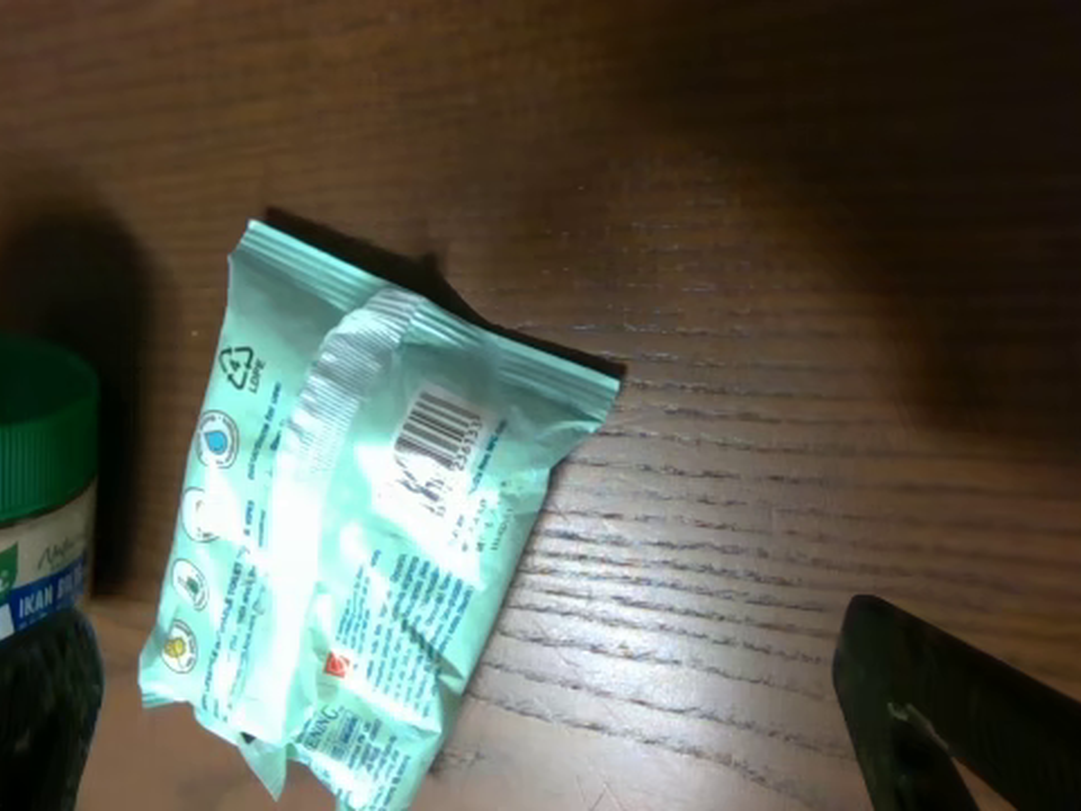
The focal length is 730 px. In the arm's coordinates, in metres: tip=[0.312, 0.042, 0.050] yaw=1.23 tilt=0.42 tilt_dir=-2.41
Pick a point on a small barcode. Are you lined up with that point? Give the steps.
Small barcode: pixel (440, 435)
Going straight down, the gripper lands at: (568, 505)
Offset right in the image: about -0.022 m
Offset up in the image: about 0.018 m
Image right, in the arm's axes = (cos(yaw), sin(yaw)) = (cos(1.23), sin(1.23)) = (0.334, 0.942)
Image up, in the arm's axes = (-sin(yaw), cos(yaw)) = (-0.942, 0.334)
Move = offset right * image right + offset up * image up = -0.022 * (0.334, 0.942) + 0.018 * (-0.942, 0.334) = (-0.024, -0.015) m
Target = tip + move = (0.312, 0.042) + (-0.024, -0.015) = (0.288, 0.027) m
Distance to move = sqrt((-0.024)^2 + (-0.015)^2) = 0.028 m
Lined up (within 0.02 m)? 0.028 >= 0.02, so no
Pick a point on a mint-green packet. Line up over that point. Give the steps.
Mint-green packet: pixel (388, 426)
Going straight down, the gripper lands at: (568, 505)
Offset right in the image: about -0.032 m
Offset up in the image: about 0.018 m
Image right, in the arm's axes = (cos(yaw), sin(yaw)) = (cos(1.23), sin(1.23)) = (0.334, 0.942)
Image up, in the arm's axes = (-sin(yaw), cos(yaw)) = (-0.942, 0.334)
Move = offset right * image right + offset up * image up = -0.032 * (0.334, 0.942) + 0.018 * (-0.942, 0.334) = (-0.028, -0.024) m
Target = tip + move = (0.312, 0.042) + (-0.028, -0.024) = (0.284, 0.018) m
Distance to move = sqrt((-0.028)^2 + (-0.024)^2) = 0.037 m
Lined up before the move (within 0.02 m)? 0.037 >= 0.02, so no
